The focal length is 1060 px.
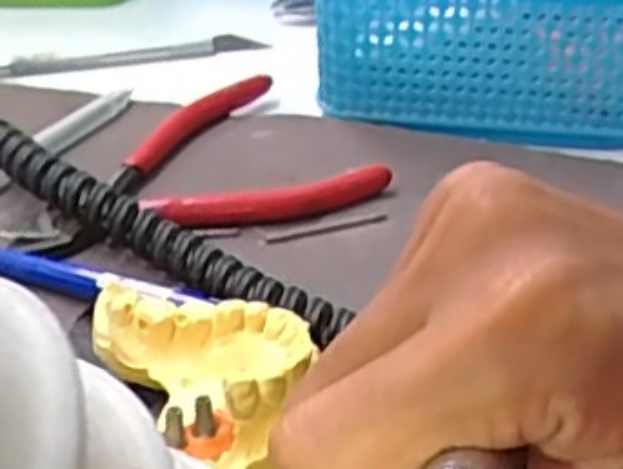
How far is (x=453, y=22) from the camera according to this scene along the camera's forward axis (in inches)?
15.01

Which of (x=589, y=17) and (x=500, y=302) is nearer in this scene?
(x=500, y=302)

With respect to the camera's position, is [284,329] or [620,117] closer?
[284,329]

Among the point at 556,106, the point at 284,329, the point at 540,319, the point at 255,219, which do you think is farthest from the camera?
the point at 556,106

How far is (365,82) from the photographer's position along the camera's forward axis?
1.319ft

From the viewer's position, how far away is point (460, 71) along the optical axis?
0.392m

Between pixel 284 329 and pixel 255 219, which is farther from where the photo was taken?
pixel 255 219

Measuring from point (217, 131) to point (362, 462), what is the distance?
0.259 m

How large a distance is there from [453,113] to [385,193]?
0.168 feet

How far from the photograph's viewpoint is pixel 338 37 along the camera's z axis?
1.289 ft

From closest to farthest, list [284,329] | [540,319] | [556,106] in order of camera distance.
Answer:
[540,319], [284,329], [556,106]

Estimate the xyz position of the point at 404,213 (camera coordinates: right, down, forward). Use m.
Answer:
(0.032, -0.007, 0.367)

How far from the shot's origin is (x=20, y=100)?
451 mm

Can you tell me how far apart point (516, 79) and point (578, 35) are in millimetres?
27

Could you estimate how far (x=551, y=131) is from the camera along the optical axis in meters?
0.396

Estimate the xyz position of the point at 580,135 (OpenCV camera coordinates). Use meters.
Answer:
(0.100, -0.037, 0.395)

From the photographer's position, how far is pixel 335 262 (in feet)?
1.120

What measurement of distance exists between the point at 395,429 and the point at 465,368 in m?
0.015

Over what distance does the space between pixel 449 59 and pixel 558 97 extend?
0.139 feet

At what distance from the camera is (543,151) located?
0.394 meters

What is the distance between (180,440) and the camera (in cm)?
24.1

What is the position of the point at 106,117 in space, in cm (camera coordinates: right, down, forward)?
(-8.0, -4.6, 42.1)
